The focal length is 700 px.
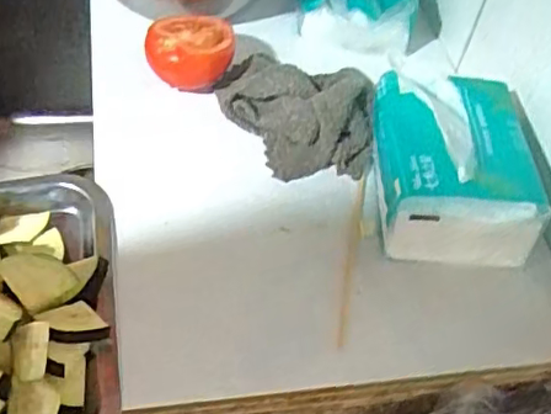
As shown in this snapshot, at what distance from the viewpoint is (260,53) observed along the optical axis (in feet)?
1.851

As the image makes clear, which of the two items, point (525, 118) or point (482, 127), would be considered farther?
point (525, 118)

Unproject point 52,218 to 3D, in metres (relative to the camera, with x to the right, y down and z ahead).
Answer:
(-0.145, 0.008, 0.451)

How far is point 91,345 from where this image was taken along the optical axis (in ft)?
1.284

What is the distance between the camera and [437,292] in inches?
18.18

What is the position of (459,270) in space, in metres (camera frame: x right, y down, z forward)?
(0.120, 0.041, 0.463)

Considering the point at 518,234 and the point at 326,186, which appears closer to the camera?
the point at 518,234

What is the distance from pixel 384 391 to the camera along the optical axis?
41.1 cm

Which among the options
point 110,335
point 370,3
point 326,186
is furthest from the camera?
point 370,3

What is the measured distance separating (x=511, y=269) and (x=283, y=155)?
17.1 cm

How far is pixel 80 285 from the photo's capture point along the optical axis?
40.2cm

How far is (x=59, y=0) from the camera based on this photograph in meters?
0.803

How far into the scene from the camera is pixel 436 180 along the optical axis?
420 mm

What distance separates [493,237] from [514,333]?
0.073m

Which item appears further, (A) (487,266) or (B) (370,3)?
(B) (370,3)

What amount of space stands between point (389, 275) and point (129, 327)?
0.169m

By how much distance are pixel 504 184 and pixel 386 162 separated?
78mm

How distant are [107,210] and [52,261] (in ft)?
0.275

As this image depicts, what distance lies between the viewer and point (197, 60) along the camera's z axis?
0.504 metres

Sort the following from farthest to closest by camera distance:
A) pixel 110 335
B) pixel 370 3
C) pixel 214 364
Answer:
1. pixel 370 3
2. pixel 214 364
3. pixel 110 335

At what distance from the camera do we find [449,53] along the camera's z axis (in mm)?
597

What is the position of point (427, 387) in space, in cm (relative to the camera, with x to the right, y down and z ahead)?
(8.9, 10.6, 41.6)
